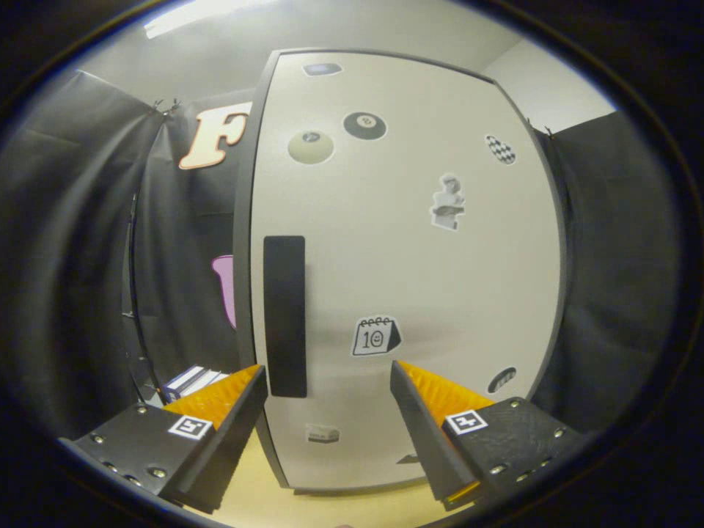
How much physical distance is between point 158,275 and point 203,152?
491 millimetres

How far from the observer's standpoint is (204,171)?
606 mm

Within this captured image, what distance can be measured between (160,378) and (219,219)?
70.4 cm

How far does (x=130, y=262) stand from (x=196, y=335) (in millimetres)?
390

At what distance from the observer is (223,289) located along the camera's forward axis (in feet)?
1.990

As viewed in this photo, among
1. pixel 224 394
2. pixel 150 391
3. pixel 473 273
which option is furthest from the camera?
pixel 150 391

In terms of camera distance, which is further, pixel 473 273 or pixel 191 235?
pixel 191 235

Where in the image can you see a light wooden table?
(252, 490)

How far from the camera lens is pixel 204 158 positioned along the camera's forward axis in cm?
60.3

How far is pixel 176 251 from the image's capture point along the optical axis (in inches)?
23.55

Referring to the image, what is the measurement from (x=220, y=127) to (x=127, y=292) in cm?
73.1

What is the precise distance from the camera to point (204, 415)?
0.228ft

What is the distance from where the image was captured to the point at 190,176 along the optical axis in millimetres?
602

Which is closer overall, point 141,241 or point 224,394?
point 224,394

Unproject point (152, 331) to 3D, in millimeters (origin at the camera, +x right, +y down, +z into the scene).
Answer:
(-670, 256, 573)

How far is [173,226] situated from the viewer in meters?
0.599

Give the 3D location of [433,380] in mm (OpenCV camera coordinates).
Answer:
(49, 76, 118)

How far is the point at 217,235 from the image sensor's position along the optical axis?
61.1 centimetres
